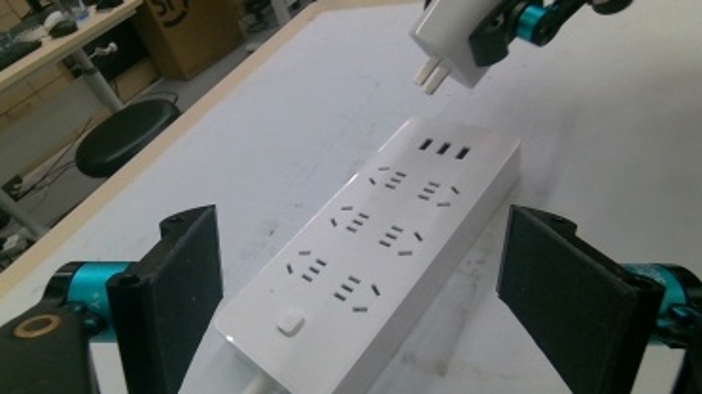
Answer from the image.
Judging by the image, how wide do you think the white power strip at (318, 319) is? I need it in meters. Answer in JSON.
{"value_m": 0.091}
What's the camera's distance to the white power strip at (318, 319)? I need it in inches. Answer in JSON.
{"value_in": 8.5}
